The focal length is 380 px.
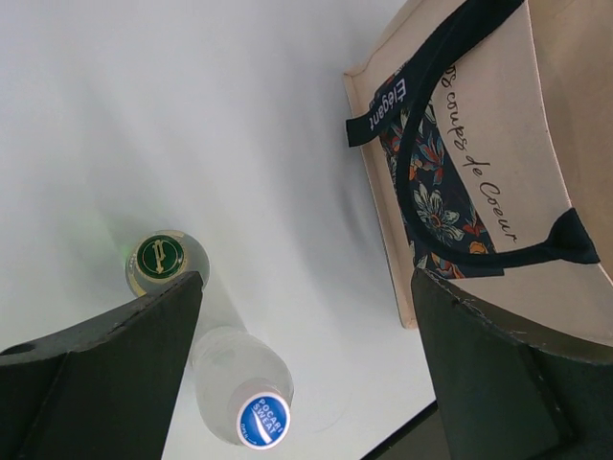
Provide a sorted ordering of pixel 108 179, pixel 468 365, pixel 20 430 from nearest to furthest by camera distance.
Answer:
1. pixel 20 430
2. pixel 468 365
3. pixel 108 179

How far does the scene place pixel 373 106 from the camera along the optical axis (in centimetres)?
43.9

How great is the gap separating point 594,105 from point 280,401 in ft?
1.324

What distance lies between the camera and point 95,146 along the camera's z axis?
379 millimetres

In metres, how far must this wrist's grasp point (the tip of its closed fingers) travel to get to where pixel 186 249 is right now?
0.104

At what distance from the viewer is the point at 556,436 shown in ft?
0.217

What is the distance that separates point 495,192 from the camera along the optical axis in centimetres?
29.1

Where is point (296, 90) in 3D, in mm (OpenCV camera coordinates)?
(-17, -176, 461)

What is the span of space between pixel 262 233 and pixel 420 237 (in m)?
0.175

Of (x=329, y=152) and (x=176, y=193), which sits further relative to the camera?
(x=329, y=152)

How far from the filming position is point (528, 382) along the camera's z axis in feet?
0.233

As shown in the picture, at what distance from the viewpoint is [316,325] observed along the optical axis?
425mm

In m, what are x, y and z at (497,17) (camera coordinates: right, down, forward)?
(0.128, -0.147, 0.253)

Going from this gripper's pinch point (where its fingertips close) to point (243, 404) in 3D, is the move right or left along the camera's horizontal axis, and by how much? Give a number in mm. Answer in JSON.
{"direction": "left", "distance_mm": 33}

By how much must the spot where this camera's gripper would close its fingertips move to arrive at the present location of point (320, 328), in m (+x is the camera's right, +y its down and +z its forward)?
(0.014, 0.091, 0.276)

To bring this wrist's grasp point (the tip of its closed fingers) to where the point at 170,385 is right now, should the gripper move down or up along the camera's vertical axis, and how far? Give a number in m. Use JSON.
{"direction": "down", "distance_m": 0.030}

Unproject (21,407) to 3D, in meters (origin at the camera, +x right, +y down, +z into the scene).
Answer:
(-0.045, 0.027, 0.058)

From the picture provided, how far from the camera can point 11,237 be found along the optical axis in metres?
0.344

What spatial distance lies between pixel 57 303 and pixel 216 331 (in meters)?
0.149

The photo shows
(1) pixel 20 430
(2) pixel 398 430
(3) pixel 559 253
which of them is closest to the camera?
(1) pixel 20 430

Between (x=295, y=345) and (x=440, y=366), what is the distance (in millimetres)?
311

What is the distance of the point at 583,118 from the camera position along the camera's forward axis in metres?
0.376

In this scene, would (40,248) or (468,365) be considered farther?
(40,248)

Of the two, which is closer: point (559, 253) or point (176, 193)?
point (559, 253)

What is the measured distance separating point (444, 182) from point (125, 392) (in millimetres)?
325

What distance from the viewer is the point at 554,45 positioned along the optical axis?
0.383 m

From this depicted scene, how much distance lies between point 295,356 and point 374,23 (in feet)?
1.488
